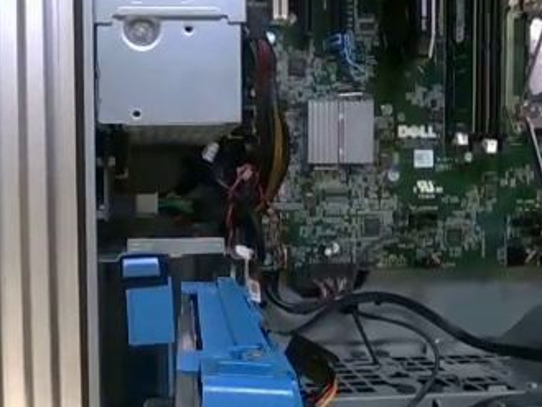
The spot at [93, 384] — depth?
10.7 inches.
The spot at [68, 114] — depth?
17.0 inches.
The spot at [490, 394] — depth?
15.1 inches.
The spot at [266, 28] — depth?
17.0 inches.
